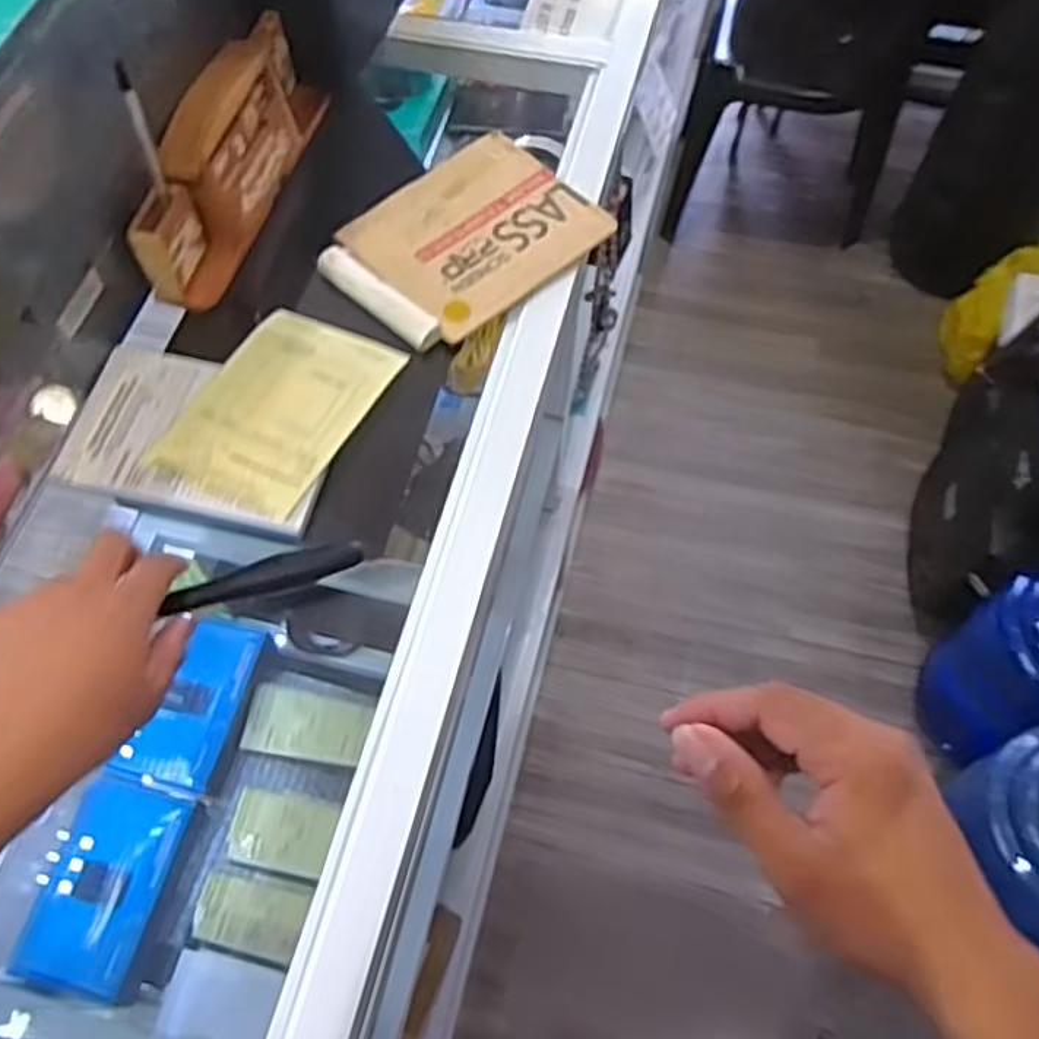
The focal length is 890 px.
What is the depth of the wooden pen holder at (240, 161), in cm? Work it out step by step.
Endpoints: (289, 45), (152, 292)
Physical size ~ 20.5 cm
Size in the image = sqrt((289 - 152)**2 + (292 - 45)**2) = 282 px
Depth = focal length * physical size / size in the image = 890 * 20.5 / 282 = 64.7 cm
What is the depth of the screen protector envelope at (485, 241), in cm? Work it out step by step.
Endpoints: (319, 267), (615, 222)
Physical size ~ 21.7 cm
Size in the image = sqrt((615 - 319)**2 + (267 - 222)**2) = 299 px
Depth = focal length * physical size / size in the image = 890 * 21.7 / 299 = 64.6 cm
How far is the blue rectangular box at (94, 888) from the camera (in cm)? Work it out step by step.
Endpoints: (149, 786), (64, 996)
Physical size ~ 22.0 cm
Size in the image = sqrt((149 - 64)**2 + (996 - 786)**2) = 227 px
Depth = focal length * physical size / size in the image = 890 * 22.0 / 227 = 86.3 cm
